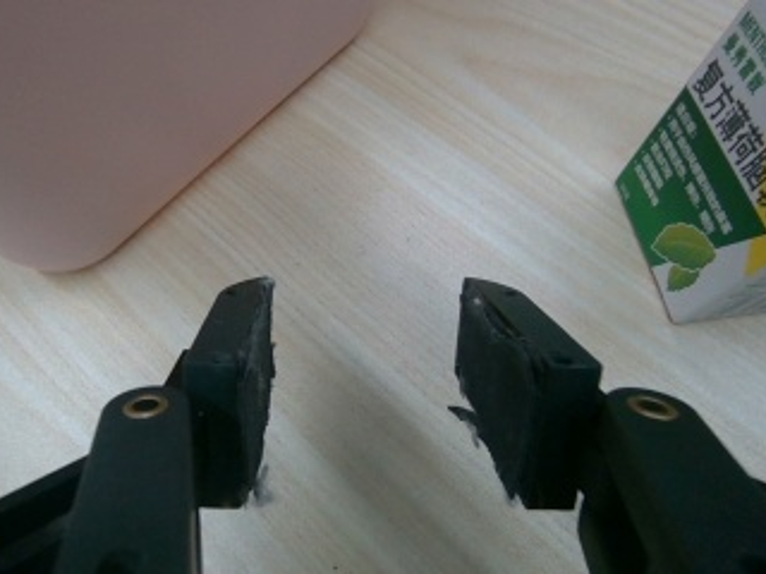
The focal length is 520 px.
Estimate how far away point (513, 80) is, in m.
0.169
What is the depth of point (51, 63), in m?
0.100
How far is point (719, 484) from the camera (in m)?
0.054
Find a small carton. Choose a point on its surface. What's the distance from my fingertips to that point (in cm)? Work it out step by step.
Where the fingertips would meet: at (361, 316), depth ≈ 11.2 cm
Small carton: at (724, 175), depth ≈ 11.1 cm
Forward = object depth − fingertip depth = 11.1 − 11.2 = -0.1 cm
Right of the fingertips ≈ 7.8 cm
Down from the fingertips ≈ -3.0 cm
Distance = √(forward² + right² + down²) = √((-0.1)² + 7.8² + (-3.0)²) = 8.4 cm
